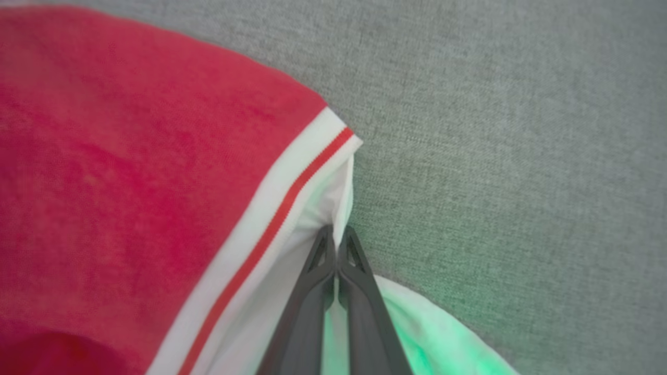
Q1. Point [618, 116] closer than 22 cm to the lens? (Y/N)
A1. Y.

